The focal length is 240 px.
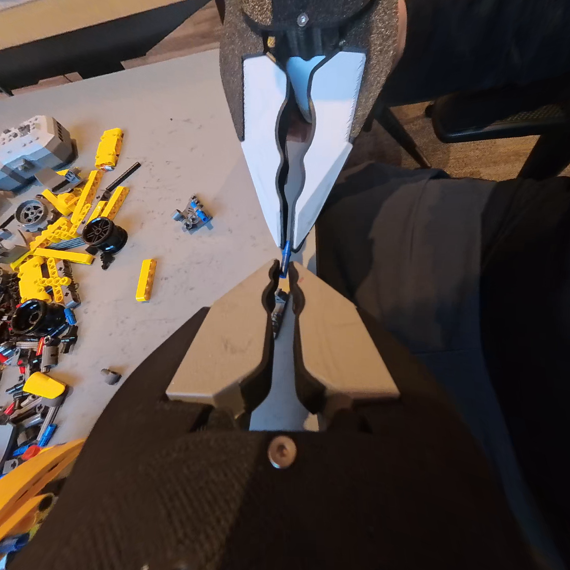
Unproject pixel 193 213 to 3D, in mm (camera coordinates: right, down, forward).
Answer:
(-83, -65, 218)

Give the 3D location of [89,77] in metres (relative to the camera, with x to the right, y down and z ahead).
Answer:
(-0.353, -0.375, 0.431)

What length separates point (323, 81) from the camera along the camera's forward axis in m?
0.12

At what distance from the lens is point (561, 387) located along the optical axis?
0.15 metres

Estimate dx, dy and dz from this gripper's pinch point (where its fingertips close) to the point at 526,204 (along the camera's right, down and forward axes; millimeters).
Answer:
(252, -69, 98)

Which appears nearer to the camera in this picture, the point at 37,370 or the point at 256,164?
the point at 256,164

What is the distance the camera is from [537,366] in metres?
0.17

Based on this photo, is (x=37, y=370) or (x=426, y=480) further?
(x=37, y=370)

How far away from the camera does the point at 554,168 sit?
0.33 meters

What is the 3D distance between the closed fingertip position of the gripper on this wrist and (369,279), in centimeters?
15.1

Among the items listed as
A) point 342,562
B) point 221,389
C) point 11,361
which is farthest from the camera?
point 11,361

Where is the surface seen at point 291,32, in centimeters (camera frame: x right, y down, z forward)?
(0.3, -13.0, 12.3)

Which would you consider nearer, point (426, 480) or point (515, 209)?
point (426, 480)

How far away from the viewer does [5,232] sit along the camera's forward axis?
0.819 ft

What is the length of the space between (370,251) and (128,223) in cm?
26.3

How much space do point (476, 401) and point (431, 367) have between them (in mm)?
39

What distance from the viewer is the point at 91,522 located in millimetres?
41

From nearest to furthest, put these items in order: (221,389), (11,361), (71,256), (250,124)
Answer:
(221,389), (250,124), (11,361), (71,256)

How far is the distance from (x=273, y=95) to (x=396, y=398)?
0.499 ft

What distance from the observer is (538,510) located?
174 mm

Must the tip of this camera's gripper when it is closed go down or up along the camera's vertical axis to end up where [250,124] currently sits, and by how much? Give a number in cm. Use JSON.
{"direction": "up", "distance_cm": 7.5}

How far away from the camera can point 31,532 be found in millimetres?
106

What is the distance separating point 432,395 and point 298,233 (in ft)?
0.34

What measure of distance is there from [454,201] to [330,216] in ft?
0.46

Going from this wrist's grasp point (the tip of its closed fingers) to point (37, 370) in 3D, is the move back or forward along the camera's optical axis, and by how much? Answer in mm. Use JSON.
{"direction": "forward", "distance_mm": 52}

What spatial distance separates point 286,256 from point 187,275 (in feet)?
0.36

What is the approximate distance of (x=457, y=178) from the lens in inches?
11.73
